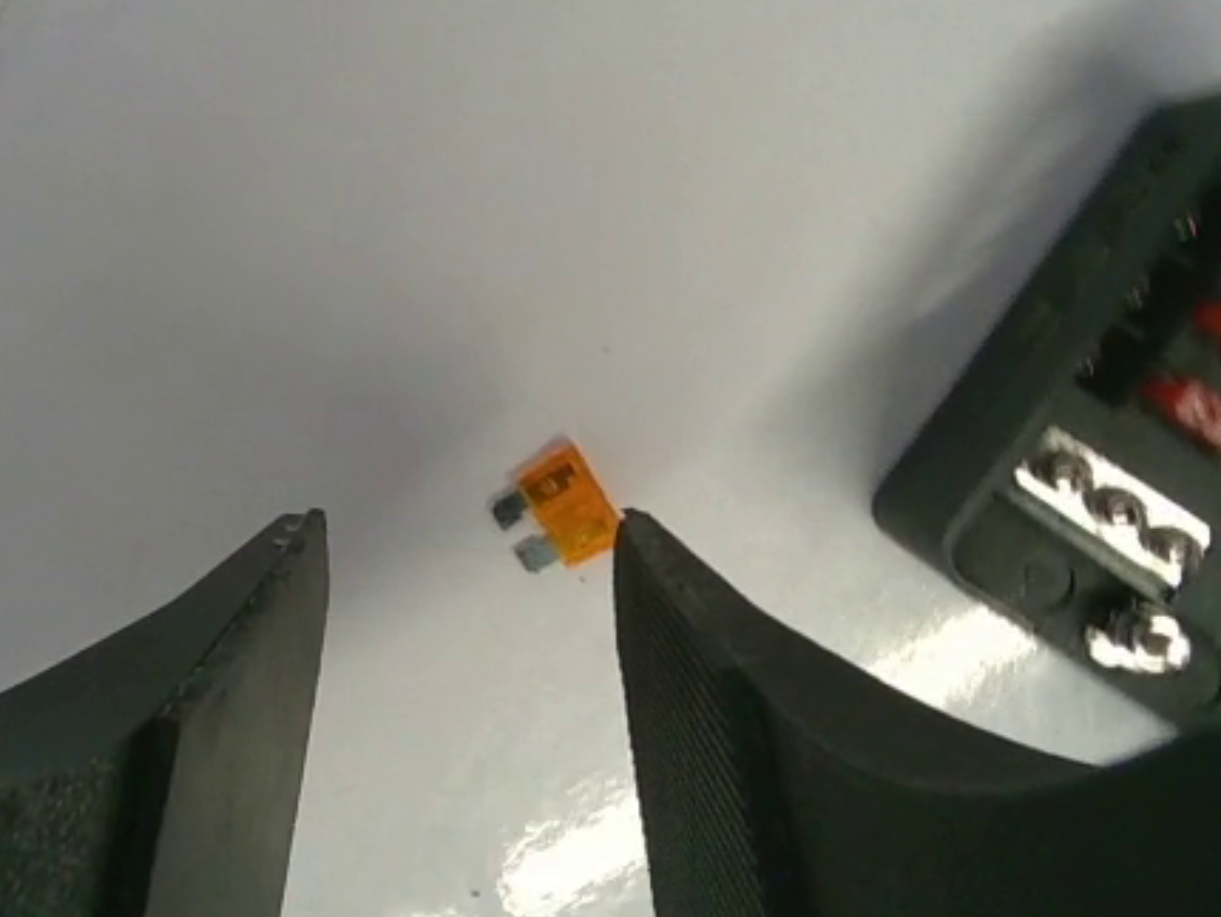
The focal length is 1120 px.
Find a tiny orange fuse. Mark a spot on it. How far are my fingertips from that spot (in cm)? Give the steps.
Where the fingertips would meet: at (421, 527), depth: about 15.0 cm
Tiny orange fuse: at (555, 489), depth: about 19.1 cm
Ahead = object depth - fingertip depth = 19.1 - 15.0 = 4.1 cm
Right of the fingertips: about 2.1 cm
Down from the fingertips: about -0.2 cm
Distance = sqrt(ahead^2 + right^2 + down^2) = sqrt(4.1^2 + 2.1^2 + (-0.2)^2) = 4.6 cm
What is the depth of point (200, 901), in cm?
8.5
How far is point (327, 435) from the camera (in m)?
0.19
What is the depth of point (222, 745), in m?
0.09
